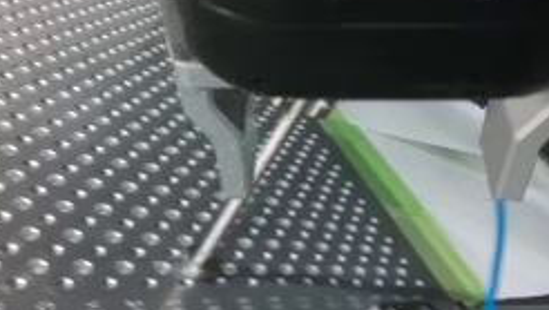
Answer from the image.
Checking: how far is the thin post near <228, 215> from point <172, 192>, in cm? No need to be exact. 7
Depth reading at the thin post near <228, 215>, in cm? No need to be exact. 33
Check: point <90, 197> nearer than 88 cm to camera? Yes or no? yes
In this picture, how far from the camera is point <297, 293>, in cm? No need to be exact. 38
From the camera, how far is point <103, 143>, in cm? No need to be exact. 40
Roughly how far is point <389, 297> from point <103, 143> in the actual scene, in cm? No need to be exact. 20
